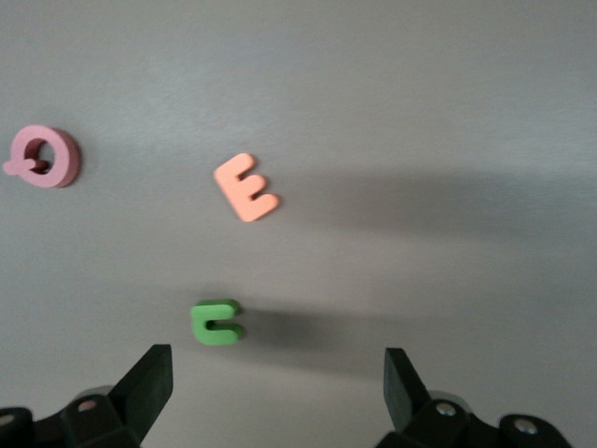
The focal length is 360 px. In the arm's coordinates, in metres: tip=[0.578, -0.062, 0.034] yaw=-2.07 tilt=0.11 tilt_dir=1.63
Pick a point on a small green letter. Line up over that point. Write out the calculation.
Small green letter: pixel (210, 333)
Going straight down, the gripper lands at: (289, 329)
Error right in the picture ≈ -0.043 m
Error up in the picture ≈ 0.000 m
Picture right, in the arm's axes = (cos(yaw), sin(yaw)) = (cos(-2.07), sin(-2.07)) = (-0.479, -0.878)
Picture up, in the arm's axes = (-sin(yaw), cos(yaw)) = (0.878, -0.479)
Move = error right × picture right + error up × picture up = -0.043 × (-0.479, -0.878) + 0.000 × (0.878, -0.479) = (0.021, 0.038) m
Goal = tip + move = (0.578, -0.062) + (0.021, 0.038) = (0.599, -0.024) m
Distance to move = √(0.021² + 0.038²) = 0.043 m
Lined up before the move (within 0.02 m)? 0.043 ≥ 0.02, so no
